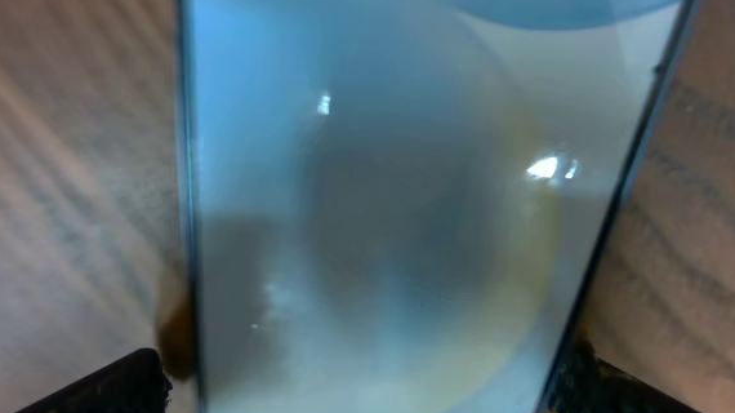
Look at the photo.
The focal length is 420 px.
How big a vertical shift, in the tool frame, aims the gripper at the phone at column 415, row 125, in cm?

up 5.5

